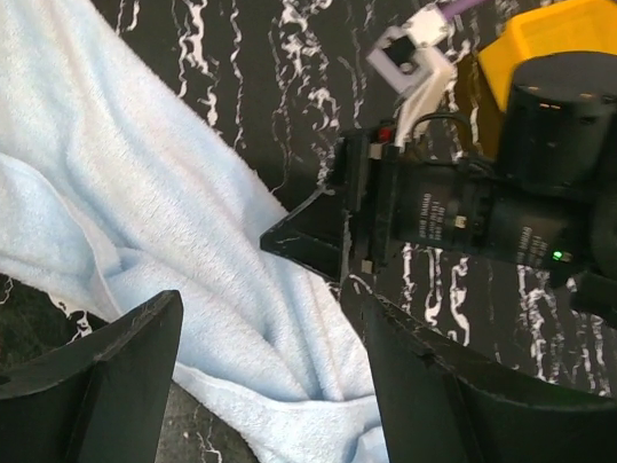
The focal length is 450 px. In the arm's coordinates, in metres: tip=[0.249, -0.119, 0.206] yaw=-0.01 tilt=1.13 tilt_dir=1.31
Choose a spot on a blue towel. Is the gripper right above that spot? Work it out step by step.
Blue towel: pixel (65, 174)
Spot straight below the gripper: (142, 323)
Gap right in the image: about -0.062 m
Gap up in the image: about 0.097 m
Image right, in the arm's axes = (cos(yaw), sin(yaw)) = (cos(-0.01), sin(-0.01)) = (1.000, -0.010)
Image up, in the arm's axes = (-sin(yaw), cos(yaw)) = (0.010, 1.000)
Move = gap right * image right + gap up * image up = -0.062 * (1.000, -0.010) + 0.097 * (0.010, 1.000) = (-0.061, 0.098) m
New position = tip + move = (0.249, -0.119) + (-0.061, 0.098) = (0.188, -0.021) m
Distance to move = sqrt((-0.061)^2 + 0.098^2) = 0.115 m
Lined up (within 0.02 m)? 0.115 >= 0.02, so no
